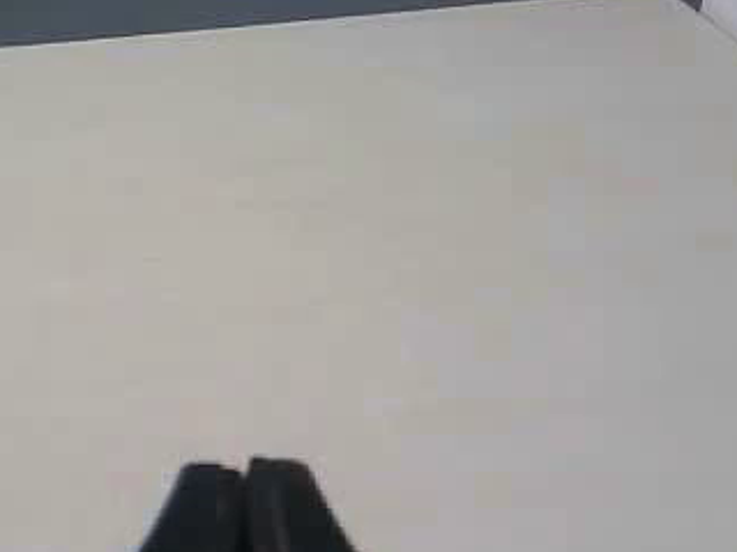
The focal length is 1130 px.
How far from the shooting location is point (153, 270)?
1.505 feet

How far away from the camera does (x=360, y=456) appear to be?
1.240 ft

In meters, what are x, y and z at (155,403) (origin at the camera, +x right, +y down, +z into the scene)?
(-0.074, 0.045, 0.393)

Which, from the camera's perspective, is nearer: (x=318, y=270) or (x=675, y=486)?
(x=675, y=486)

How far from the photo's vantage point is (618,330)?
1.443 feet

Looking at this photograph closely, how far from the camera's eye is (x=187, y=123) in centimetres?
56.1

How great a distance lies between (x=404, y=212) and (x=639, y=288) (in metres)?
0.104

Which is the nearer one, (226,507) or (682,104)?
(226,507)

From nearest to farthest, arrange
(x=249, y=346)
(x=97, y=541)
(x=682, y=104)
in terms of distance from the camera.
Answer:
(x=97, y=541) → (x=249, y=346) → (x=682, y=104)

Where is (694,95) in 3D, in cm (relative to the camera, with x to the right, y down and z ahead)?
(16.5, -9.3, 59.9)

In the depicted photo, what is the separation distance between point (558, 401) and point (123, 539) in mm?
157

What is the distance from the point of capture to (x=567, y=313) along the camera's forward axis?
0.446 metres

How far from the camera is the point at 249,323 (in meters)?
0.432

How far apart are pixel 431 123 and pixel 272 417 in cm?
22.7

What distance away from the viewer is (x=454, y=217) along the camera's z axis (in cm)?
49.9

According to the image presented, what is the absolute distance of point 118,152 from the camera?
536 mm

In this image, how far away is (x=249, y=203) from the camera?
0.502 m

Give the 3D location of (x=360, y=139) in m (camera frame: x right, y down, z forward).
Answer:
(-0.004, -0.067, 0.554)

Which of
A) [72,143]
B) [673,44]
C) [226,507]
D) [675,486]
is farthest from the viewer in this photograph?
[673,44]

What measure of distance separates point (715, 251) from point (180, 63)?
298 millimetres

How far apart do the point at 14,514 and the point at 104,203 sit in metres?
0.183

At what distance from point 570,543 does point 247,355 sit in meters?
0.133

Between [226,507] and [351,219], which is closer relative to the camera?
[226,507]
